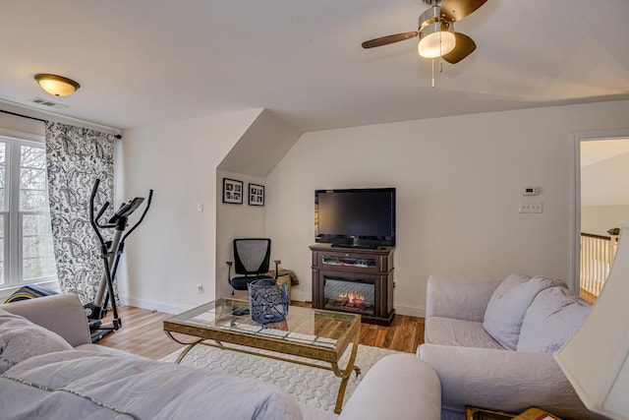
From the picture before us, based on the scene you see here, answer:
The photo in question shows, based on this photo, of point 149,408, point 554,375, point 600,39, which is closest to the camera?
point 149,408

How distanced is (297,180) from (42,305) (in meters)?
3.03

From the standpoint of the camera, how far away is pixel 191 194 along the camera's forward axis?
3.65 metres

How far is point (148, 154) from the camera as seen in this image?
3.93 metres

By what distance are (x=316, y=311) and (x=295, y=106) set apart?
2.10 meters

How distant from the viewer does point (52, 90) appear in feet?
8.16

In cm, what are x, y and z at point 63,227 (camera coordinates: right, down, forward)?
(-290, 20, 343)

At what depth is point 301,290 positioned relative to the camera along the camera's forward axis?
427cm

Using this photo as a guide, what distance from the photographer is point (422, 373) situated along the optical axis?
1.07m

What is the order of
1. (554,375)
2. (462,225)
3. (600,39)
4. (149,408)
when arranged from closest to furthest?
(149,408)
(554,375)
(600,39)
(462,225)

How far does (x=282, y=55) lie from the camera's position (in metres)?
2.15

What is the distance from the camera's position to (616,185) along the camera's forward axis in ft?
16.4

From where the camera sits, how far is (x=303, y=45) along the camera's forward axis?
2021 mm

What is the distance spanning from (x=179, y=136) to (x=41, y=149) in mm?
1476

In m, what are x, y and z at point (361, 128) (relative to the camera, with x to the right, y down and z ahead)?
(0.61, -1.07, 3.92)

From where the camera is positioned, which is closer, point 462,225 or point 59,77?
point 59,77

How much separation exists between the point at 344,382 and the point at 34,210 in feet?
12.5

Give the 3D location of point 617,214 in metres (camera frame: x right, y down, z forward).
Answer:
(5.30, 0.09, 5.21)

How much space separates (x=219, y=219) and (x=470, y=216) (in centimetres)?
295

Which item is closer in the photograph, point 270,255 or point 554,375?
point 554,375

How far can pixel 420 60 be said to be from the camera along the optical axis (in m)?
2.24

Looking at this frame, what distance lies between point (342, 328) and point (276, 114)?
2.45 metres
